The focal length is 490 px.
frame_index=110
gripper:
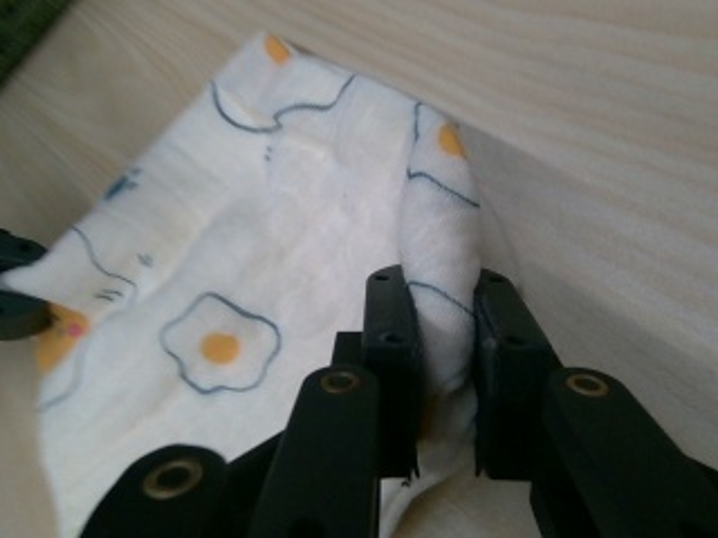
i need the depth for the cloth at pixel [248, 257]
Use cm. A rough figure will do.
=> approximately 14 cm
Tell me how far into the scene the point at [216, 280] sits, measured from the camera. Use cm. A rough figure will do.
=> approximately 14 cm
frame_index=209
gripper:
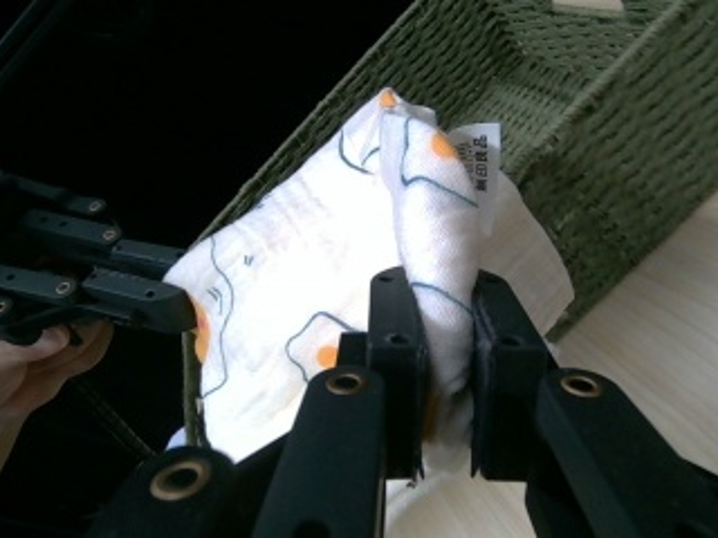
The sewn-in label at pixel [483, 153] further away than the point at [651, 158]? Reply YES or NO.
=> NO
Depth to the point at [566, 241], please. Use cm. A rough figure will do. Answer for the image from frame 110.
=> approximately 12 cm
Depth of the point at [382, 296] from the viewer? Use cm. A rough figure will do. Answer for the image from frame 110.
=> approximately 9 cm
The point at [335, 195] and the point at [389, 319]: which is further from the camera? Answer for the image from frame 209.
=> the point at [335, 195]
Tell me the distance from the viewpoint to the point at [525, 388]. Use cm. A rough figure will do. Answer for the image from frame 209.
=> approximately 8 cm
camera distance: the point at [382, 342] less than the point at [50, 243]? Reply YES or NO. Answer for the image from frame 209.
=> YES
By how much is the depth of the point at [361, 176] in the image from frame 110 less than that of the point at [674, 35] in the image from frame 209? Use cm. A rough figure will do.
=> 9 cm
